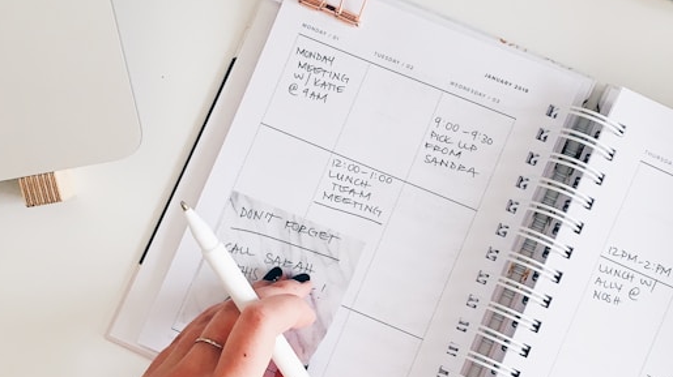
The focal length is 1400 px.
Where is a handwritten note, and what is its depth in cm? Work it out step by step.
Position in the image: (284, 252)
Endpoints: (201, 262), (352, 275)
Size in the image = √((352 - 201)² + (275 - 262)²) = 152 px
Real size ≈ 7.1 cm
Distance from the camera = focal length · real size / size in the image = 1400 · 7.1 / 152 = 65.4 cm
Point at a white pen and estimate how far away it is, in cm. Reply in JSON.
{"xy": [280, 351], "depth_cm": 61.9}
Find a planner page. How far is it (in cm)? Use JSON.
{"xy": [373, 192], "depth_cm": 65.8}
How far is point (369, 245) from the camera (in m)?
0.658
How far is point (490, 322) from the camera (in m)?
0.657
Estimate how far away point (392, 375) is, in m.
0.656
